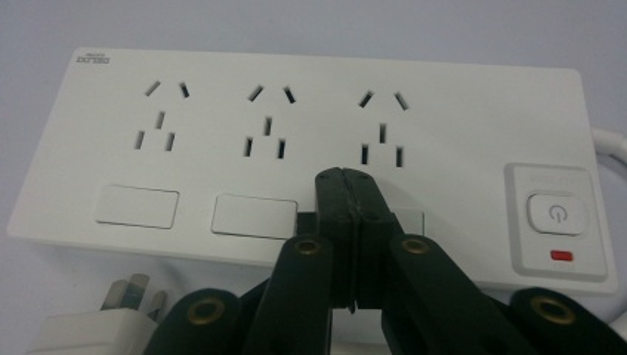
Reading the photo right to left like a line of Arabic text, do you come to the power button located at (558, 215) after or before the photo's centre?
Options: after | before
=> before
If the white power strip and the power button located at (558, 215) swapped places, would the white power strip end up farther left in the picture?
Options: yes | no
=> no
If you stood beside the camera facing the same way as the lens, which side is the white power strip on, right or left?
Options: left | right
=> left
